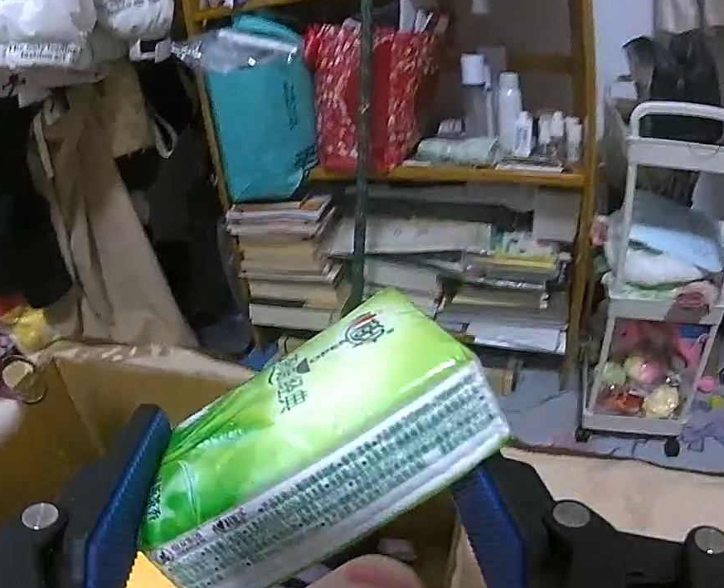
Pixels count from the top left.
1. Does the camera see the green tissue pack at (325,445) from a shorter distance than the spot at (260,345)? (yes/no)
Yes
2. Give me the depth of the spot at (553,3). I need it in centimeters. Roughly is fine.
84 centimeters
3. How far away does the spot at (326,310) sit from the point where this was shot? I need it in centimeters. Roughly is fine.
102 centimeters
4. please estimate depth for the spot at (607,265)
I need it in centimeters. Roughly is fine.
73 centimeters
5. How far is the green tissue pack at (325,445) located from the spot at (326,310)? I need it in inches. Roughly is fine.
37 inches
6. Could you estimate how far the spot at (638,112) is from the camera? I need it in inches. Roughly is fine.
22 inches
